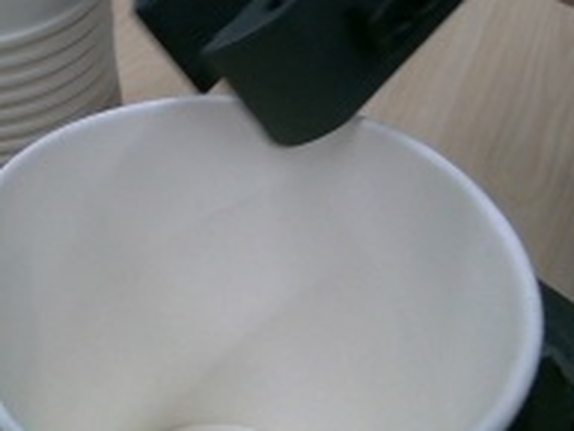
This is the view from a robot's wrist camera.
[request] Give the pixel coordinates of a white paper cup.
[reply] (239, 331)
